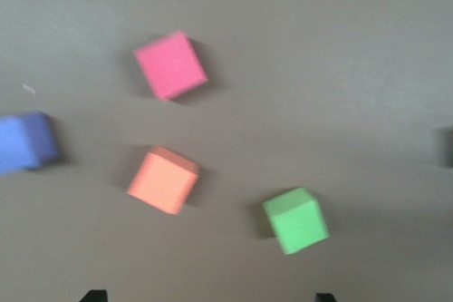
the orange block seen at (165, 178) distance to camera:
43 cm
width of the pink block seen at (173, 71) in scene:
6 cm
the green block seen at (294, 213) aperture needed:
7 cm
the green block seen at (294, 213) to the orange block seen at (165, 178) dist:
17 cm
